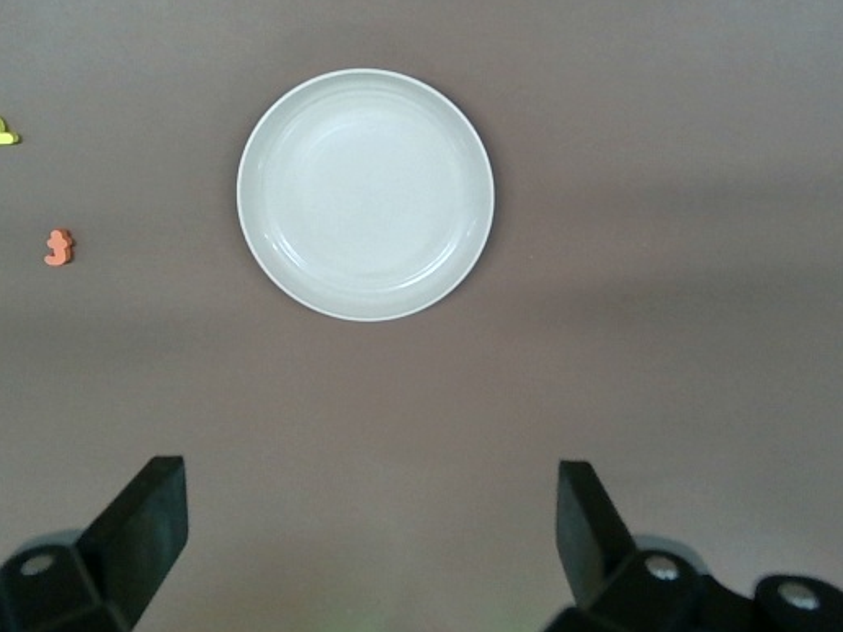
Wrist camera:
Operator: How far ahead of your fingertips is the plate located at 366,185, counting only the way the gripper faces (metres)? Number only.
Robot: 0.350
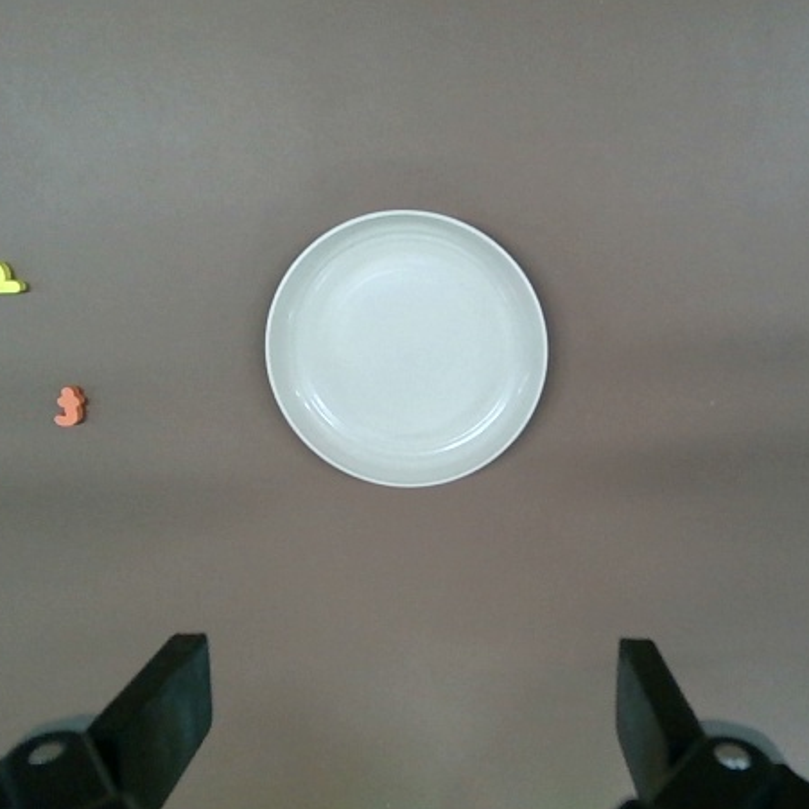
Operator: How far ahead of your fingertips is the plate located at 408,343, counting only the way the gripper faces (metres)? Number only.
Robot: 0.351
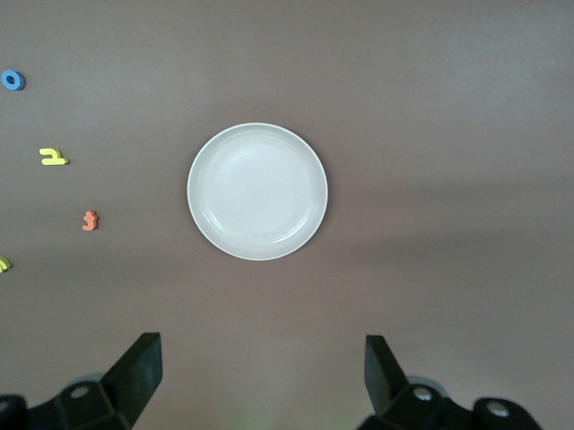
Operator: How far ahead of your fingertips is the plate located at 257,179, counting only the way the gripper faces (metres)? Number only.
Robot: 0.351
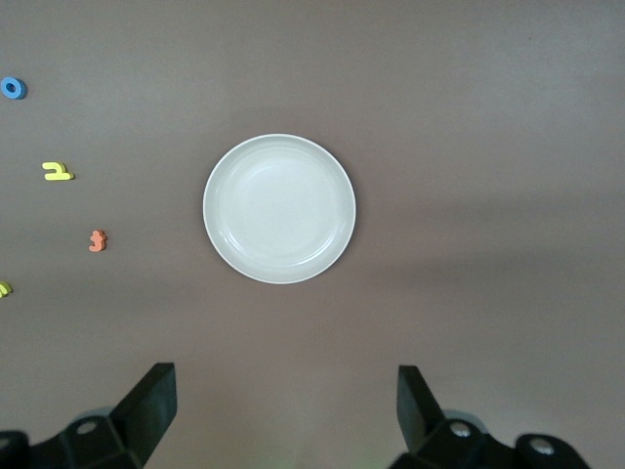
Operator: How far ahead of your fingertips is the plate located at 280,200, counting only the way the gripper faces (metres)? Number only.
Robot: 0.353
